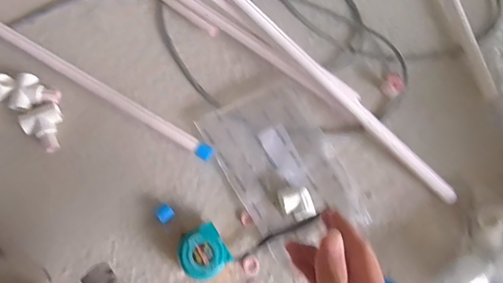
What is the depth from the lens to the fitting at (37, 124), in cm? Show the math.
Opposite edges: (50, 102), (50, 152)
Actual size across the line of sight ≈ 7.4 cm
Size in the image = 152 - 102 = 50 px
Focal length ≈ 420 px
Distance = focal length * actual size / size in the image = 420 * 7.4 / 50 = 62.2 cm
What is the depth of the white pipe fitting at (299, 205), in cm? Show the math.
Opposite edges: (278, 203), (314, 203)
Actual size across the line of sight ≈ 5.0 cm
Size in the image = 314 - 278 = 36 px
Distance = focal length * actual size / size in the image = 420 * 5.0 / 36 = 58.3 cm
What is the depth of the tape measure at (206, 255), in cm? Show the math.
Opposite edges: (188, 231), (216, 276)
Actual size across the line of sight ≈ 7.0 cm
Size in the image = sqrt((216 - 188)^2 + (276 - 231)^2) = 53 px
Distance = focal length * actual size / size in the image = 420 * 7.0 / 53 = 55.5 cm
